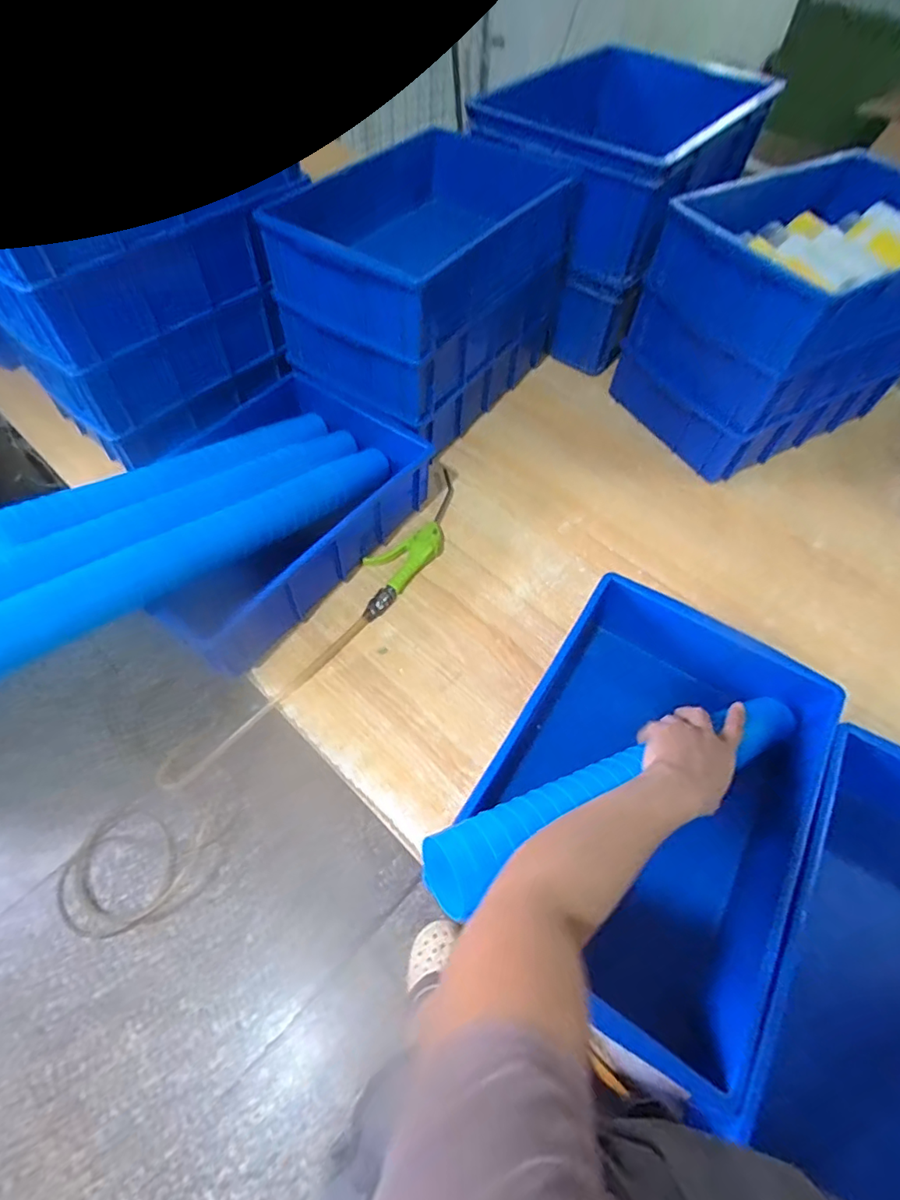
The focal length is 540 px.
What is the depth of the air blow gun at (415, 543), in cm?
77.7
